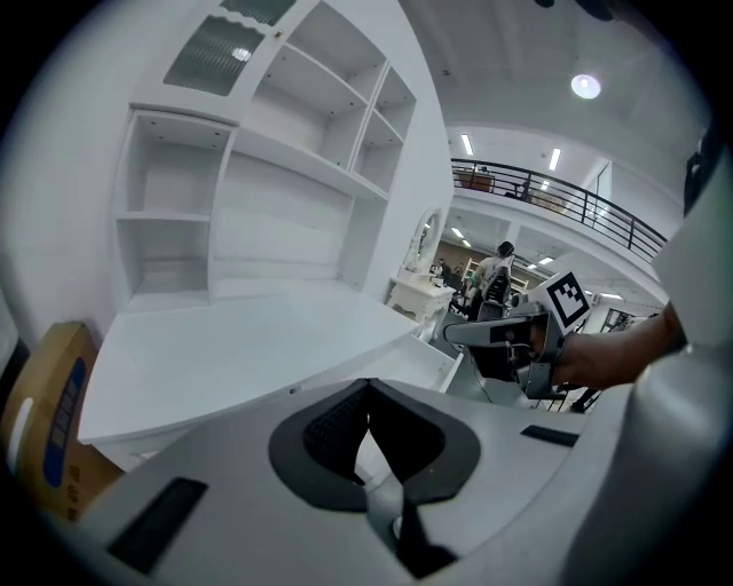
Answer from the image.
The drawer at (434, 363) — depth? Measure in mm. No need to be exact. Answer in a sentence. Don't guess: give 'skip' if it isn't shown.
The drawer at (434, 363) has a depth from the camera of 682 mm.
What's the distance to the spot at pixel (233, 280) from the camera position? Measure in mm. No need to be exact. Answer in a sentence.
The camera is separated from the spot at pixel (233, 280) by 603 mm.
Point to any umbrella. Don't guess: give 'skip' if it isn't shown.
skip
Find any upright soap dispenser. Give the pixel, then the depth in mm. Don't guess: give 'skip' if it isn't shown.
skip
